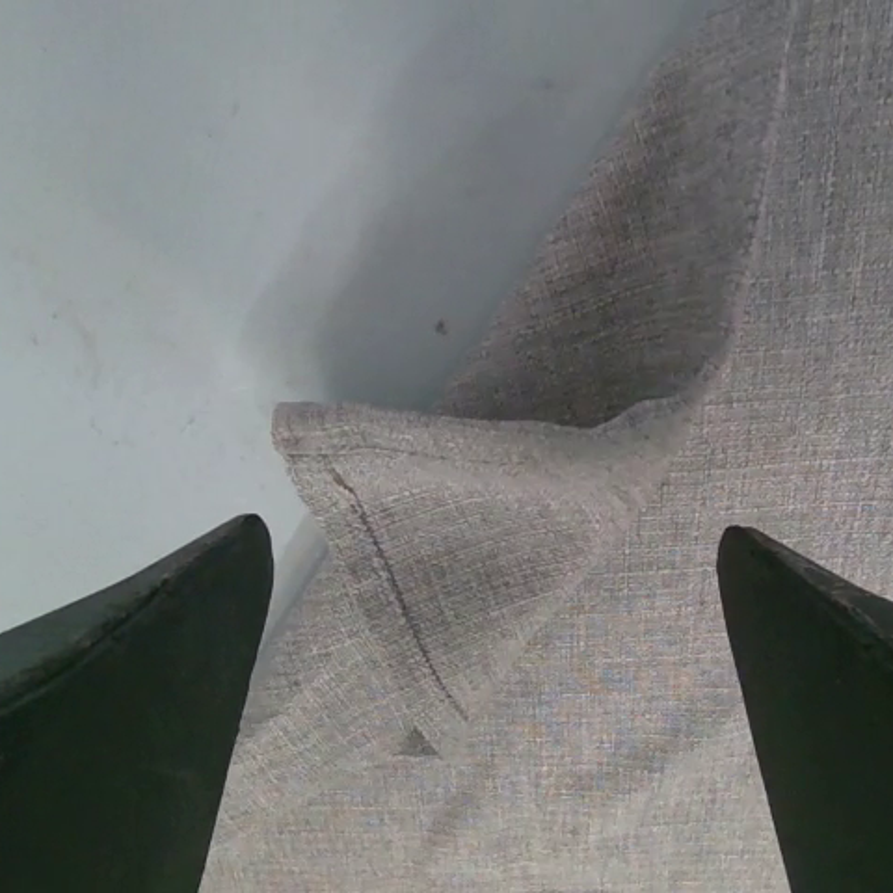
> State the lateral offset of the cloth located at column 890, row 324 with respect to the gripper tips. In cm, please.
Should be 7.9 cm right.
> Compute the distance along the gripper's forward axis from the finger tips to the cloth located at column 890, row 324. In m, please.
0.037 m along the approach axis.
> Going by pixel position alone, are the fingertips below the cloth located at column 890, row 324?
Yes.
